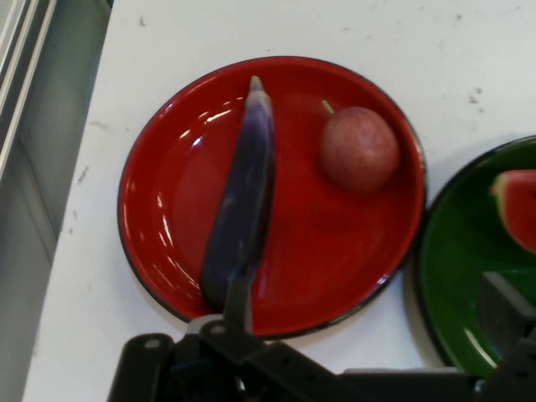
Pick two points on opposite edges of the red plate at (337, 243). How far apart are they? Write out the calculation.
Physical span ≈ 24.1 cm
Opposite edges: (127, 164), (419, 225)
Span in pixels = √((419 − 127)² + (225 − 164)²) = 298 px
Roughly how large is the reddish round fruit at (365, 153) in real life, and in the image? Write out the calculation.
Physical span ≈ 6.2 cm
Opposite edges: (324, 126), (393, 172)
Span in pixels = √((393 − 324)² + (172 − 126)²) = 83 px
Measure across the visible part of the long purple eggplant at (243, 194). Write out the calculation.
Physical span ≈ 3.8 cm
Opposite edges: (225, 190), (271, 202)
Span in pixels = √((271 − 225)² + (202 − 190)²) = 48 px
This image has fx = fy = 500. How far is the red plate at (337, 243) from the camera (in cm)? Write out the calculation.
Distance = focal length × physical span / span in pixels = 500 × 24.1 / 298 = 40.4 cm
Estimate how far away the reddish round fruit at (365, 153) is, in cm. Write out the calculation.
Distance = focal length × physical span / span in pixels = 500 × 6.2 / 83 = 37.3 cm
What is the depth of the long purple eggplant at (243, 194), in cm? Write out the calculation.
Distance = focal length × physical span / span in pixels = 500 × 3.8 / 48 = 39.6 cm
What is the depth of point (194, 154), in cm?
45.3
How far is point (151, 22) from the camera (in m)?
0.542
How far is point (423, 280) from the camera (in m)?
0.345
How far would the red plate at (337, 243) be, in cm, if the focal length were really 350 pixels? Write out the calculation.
Distance = focal length × physical span / span in pixels = 350 × 24.1 / 298 = 28.3 cm
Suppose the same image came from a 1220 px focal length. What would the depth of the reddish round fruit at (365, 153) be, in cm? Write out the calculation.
Distance = focal length × physical span / span in pixels = 1220 × 6.2 / 83 = 91.1 cm
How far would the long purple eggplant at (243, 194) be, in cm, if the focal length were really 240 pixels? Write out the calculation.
Distance = focal length × physical span / span in pixels = 240 × 3.8 / 48 = 19.0 cm
